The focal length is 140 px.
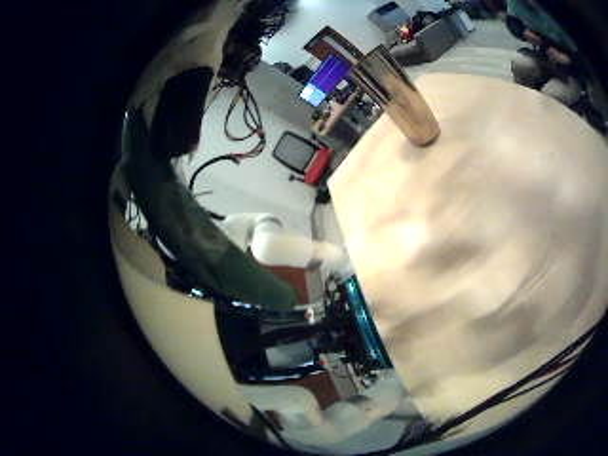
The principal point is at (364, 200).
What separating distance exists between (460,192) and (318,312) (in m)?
0.734

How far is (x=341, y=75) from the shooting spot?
4.263 feet

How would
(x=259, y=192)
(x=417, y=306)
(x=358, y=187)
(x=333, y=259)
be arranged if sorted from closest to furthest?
1. (x=417, y=306)
2. (x=333, y=259)
3. (x=358, y=187)
4. (x=259, y=192)

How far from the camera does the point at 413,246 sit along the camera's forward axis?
0.307m

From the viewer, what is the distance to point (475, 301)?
174 mm

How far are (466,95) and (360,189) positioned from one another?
495mm

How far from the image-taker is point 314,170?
1.686m

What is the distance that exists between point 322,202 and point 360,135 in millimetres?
1278

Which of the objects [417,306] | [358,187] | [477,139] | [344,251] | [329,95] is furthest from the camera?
[329,95]

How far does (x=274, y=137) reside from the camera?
188.6 cm

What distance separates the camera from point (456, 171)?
0.293 m

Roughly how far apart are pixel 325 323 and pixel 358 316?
0.714 ft

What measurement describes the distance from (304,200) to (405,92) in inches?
88.95

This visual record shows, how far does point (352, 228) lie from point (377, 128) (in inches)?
18.05

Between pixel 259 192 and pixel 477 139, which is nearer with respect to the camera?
pixel 477 139

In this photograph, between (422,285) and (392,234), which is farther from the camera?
(392,234)

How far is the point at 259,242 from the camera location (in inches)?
11.15

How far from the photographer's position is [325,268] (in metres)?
0.416

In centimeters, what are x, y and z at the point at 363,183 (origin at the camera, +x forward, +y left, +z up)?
(52.1, 0.5, 6.4)

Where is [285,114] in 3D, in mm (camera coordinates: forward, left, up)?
(1844, 1250, 1351)

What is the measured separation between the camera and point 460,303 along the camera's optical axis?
19.1 cm

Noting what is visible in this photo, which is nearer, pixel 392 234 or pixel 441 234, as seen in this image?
pixel 441 234

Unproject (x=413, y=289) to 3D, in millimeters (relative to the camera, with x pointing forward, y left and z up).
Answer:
(265, -103, -191)
